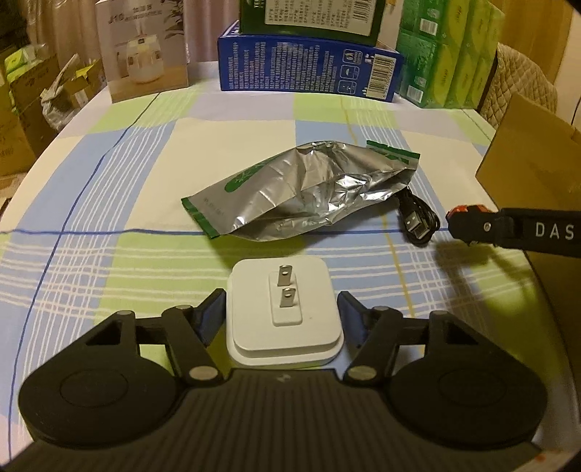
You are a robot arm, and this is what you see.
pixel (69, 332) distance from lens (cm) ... 13.4
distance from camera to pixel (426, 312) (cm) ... 16.7
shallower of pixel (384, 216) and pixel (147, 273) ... pixel (147, 273)
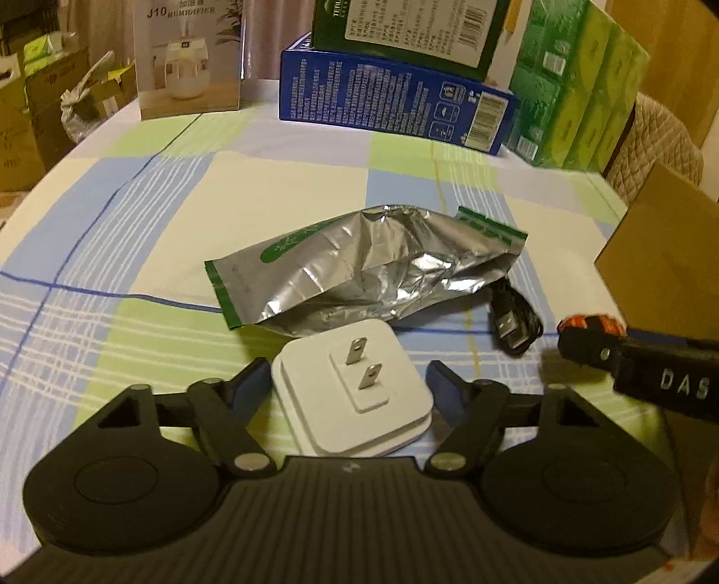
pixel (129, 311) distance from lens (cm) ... 16.9
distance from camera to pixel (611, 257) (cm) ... 24.6
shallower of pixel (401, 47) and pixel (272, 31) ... pixel (401, 47)
